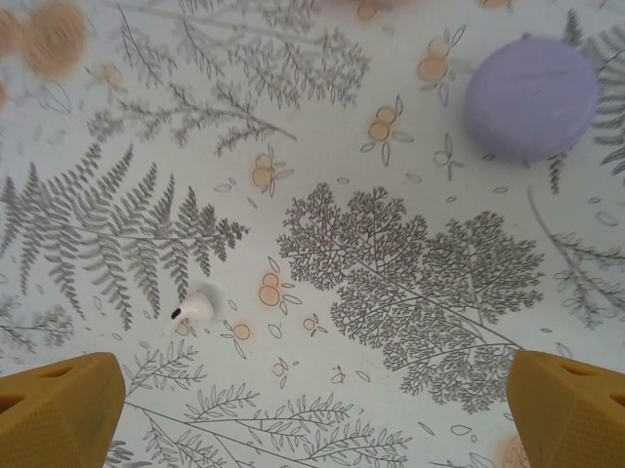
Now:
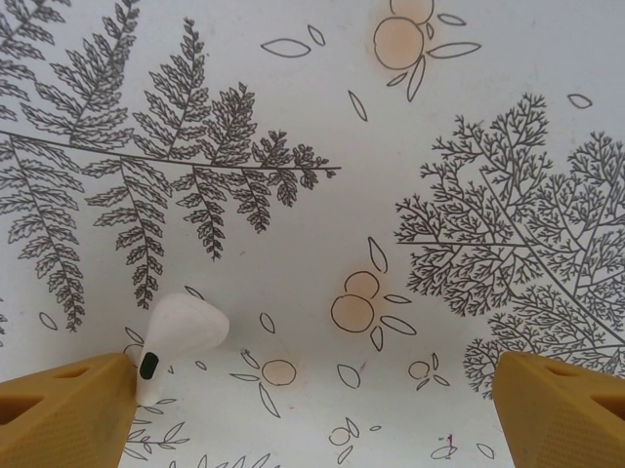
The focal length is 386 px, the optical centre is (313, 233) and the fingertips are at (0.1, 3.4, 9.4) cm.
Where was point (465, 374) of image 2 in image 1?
[334, 325]
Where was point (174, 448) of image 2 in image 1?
[199, 381]
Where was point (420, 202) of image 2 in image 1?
[286, 237]
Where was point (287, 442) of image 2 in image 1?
[252, 374]
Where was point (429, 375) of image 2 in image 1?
[315, 327]
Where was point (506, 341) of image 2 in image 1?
[350, 302]
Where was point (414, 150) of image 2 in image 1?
[278, 215]
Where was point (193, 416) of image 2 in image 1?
[207, 361]
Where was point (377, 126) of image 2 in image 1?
[261, 209]
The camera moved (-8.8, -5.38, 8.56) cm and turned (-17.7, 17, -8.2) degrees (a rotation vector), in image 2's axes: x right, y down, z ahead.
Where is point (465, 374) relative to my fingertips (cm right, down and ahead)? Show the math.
In image 1: (334, 325)
Lens distortion: small
With the camera's turn undone = (334, 325) rotated by (17.7, -17, 8.2) degrees = (213, 198)
Parallax in x = 213 − 465 = -252 px
Pixels from centre = 213 − 313 = -100 px
Depth = (focal length × move right − pixels from centre × move ahead) / parallax = (386 × (-8.8) − (-100) × 8.56) / (-252) = (-3396.8 − (-856)) / (-252) = -2540.8 / (-252) = 10.1 cm
Right of the camera = (x − centre x) × depth / focal length = (465 − 313) × 10.1 / 386 = 4.0 cm
Down from the camera = (y − centre y) × depth / focal length = (374 − 233) × 10.1 / 386 = 3.7 cm
From the fingertips = (right, down, depth) − fingertips = (4.0, 3.7, 10.1) − (0.1, 3.4, 9.4) = (3.9, 0.3, 0.7) cm
Would closing now pinch that exact spot? maybe
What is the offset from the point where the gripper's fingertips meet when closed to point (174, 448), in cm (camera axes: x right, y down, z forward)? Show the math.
In image 1: (199, 381)
Lens distortion: small
With the camera's turn undone = (199, 381) rotated by (17.7, -17, 8.2) degrees = (56, 239)
Parallax in y = 239 − 448 = -209 px
Pixels from centre = 239 − 233 = 6 px
Depth = (focal length × move down − pixels from centre × move ahead) / parallax = (386 × (-5.38) − 6 × 8.56) / (-209) = (-2076.68 − 51.36) / (-209) = -2128.04 / (-209) = 10.2 cm
Right of the camera = (x − centre x) × depth / focal length = (174 − 313) × 10.2 / 386 = -3.7 cm
Down from the camera = (y − centre y) × depth / focal length = (448 − 233) × 10.2 / 386 = 5.7 cm
From the fingertips = (right, down, depth) − fingertips = (-3.7, 5.7, 10.2) − (0.1, 3.4, 9.4) = (-3.8, 2.3, 0.8) cm
Would closing now pinch that exact spot? no
